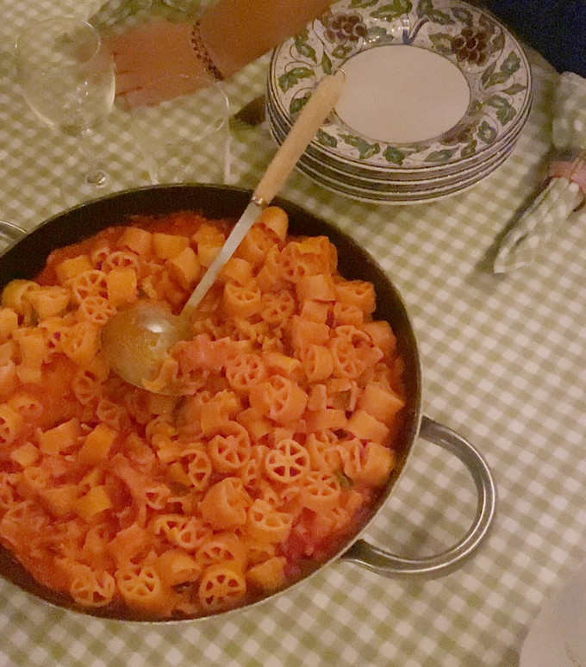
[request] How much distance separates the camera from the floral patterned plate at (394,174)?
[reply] ~82.5 centimeters
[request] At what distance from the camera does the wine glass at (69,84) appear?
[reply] ~84.9 centimeters
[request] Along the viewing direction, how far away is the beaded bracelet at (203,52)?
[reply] ~96.1 centimeters
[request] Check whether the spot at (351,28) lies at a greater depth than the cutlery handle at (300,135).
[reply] yes
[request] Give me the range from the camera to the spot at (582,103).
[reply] ~89.4 centimeters
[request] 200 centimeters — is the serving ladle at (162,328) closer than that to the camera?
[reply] yes
